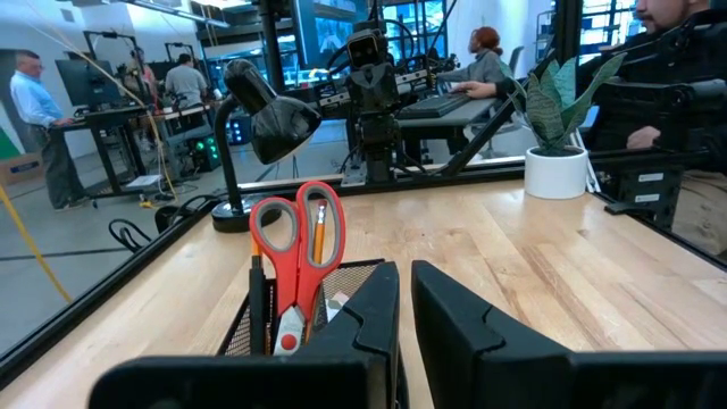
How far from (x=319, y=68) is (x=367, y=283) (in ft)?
4.36

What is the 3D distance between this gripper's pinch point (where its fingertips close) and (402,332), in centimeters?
27.7

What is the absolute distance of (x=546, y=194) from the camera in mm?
625

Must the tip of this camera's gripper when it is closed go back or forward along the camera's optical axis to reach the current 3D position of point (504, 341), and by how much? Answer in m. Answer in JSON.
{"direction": "back", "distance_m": 0.050}

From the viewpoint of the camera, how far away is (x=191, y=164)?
175.79 inches

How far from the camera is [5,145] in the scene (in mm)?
4548

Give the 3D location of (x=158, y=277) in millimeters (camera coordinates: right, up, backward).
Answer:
(-299, -100, -525)

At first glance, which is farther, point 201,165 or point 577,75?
point 201,165

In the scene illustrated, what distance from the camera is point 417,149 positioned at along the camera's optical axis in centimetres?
115.3

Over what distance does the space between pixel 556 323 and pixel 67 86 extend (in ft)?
15.31

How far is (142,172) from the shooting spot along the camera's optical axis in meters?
4.08

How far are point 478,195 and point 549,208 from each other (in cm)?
12.5

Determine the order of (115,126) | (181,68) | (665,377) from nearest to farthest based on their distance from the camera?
(665,377), (115,126), (181,68)

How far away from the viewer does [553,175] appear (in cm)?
61.2

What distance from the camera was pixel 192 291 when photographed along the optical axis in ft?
1.56

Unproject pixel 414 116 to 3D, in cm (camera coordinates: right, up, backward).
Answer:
(15.3, 29.8, -119.2)

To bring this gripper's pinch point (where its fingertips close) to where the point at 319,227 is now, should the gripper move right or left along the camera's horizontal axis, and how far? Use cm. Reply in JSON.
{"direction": "left", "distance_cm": 4.5}

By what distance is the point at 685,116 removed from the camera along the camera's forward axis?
27.52 inches

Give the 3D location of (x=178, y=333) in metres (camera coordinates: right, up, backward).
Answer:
(-0.205, -0.136, -0.398)

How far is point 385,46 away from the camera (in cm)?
59.1

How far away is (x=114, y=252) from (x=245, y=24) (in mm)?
3322

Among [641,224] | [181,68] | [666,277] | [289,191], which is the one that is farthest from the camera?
[181,68]

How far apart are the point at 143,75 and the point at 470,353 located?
4893mm

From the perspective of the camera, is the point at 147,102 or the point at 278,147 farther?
the point at 147,102

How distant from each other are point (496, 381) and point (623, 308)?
386 mm

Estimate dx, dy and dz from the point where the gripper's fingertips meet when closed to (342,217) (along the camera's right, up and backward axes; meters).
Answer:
(-0.029, 0.012, -0.171)

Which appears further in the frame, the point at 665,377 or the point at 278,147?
the point at 278,147
